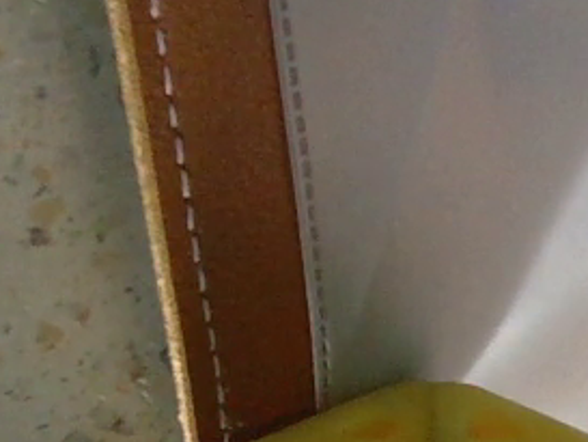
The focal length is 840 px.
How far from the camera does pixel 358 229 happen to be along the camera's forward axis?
0.086m

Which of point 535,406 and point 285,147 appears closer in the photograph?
point 285,147

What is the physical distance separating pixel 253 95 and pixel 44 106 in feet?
0.058

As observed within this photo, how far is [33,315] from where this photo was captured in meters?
0.080

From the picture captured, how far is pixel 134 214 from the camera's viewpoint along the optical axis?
0.081 metres

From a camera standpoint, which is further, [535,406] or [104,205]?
[535,406]

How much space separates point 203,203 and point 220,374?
17mm

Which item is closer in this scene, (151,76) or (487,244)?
(151,76)

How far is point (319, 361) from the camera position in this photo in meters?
0.088

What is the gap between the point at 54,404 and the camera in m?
0.083

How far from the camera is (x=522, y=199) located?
9.4cm

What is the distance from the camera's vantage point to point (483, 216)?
9.2 cm

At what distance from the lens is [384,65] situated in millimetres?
82

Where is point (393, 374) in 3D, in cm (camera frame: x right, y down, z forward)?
(1.1, 1.6, 9.3)

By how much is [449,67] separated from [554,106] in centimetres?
1.6

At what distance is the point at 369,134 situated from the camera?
8.3 cm

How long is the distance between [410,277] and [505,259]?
0.042 feet

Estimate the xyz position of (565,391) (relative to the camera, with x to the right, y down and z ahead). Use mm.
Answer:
(34, 21, 105)

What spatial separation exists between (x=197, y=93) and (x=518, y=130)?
0.037 metres

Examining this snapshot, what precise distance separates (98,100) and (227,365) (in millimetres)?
28

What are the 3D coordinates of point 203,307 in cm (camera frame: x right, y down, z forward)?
(-0.8, 0.8, 8.1)
